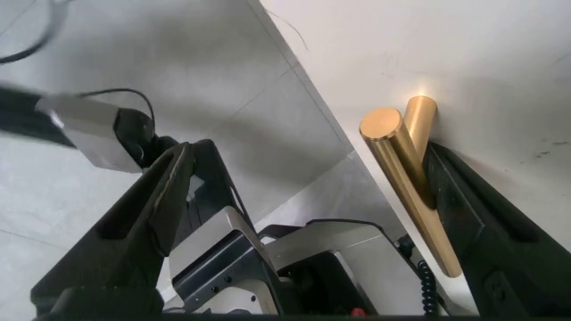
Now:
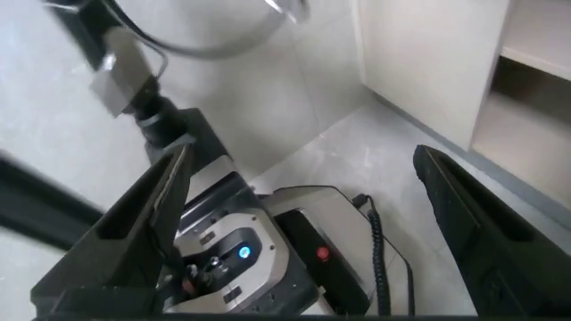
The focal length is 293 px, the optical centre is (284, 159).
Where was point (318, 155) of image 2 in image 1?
[344, 181]
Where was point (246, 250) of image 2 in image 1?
out of view
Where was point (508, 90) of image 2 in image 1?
out of view
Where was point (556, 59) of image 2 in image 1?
out of view
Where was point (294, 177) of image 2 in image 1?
[319, 206]
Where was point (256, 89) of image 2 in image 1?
[262, 118]
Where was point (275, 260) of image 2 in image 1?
out of view
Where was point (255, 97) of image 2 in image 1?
[263, 126]
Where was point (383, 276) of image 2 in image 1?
out of view
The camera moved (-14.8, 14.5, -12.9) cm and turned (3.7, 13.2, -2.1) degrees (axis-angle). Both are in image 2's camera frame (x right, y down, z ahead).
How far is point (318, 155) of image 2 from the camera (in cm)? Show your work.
Same point in image 1: (344, 181)
Lens distortion: small
With the camera's turn undone = (344, 181) rotated by (-3.7, -13.2, 2.1) degrees = (275, 201)
Shift in y = 201 - 155 = 46 px
Pixels from centre = 201 - 159 = 42 px
Depth = (focal length * move down - pixels from centre * move ahead) / shift = (293 * 14.5 - 42 * (-12.9)) / 46 = (4248.5 - (-541.8)) / 46 = 4790.3 / 46 = 104.1 cm
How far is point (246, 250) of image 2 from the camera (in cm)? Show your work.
Same point in image 1: out of view, so can't triangulate
Depth by eye ≈ 47.0 cm
